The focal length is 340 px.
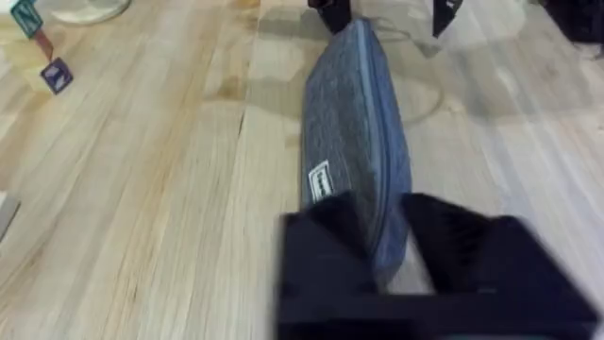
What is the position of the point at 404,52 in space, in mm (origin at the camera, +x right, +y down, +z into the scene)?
(124, -142, 404)

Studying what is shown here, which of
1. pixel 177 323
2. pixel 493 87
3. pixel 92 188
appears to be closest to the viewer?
pixel 177 323

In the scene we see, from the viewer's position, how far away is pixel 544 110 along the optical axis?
34.6 centimetres

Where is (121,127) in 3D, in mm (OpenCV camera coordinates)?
(-174, -45, 337)

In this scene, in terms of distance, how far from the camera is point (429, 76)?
379 mm

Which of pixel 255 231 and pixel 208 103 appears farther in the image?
pixel 208 103

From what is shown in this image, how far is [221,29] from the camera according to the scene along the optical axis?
435 mm

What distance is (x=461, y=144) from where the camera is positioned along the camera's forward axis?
0.322 metres

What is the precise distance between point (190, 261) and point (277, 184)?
93 mm

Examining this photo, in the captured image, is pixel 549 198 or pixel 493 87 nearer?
pixel 549 198

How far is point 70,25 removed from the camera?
44.3 centimetres

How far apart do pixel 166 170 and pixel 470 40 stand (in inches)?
14.93

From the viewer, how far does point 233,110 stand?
0.349 metres

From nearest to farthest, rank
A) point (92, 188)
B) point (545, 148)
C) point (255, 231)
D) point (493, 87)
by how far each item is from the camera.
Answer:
point (255, 231), point (92, 188), point (545, 148), point (493, 87)

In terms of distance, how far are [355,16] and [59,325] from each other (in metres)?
0.444

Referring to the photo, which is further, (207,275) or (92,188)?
(92,188)

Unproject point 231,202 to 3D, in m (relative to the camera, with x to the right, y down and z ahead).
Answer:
(-0.056, 0.024, 0.286)

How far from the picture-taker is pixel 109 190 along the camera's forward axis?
29.4 cm

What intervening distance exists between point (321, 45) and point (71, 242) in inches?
12.78

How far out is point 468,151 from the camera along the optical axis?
12.45 inches

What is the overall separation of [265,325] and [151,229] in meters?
0.119

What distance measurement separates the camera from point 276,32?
16.91 inches

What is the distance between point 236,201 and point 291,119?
0.104 metres
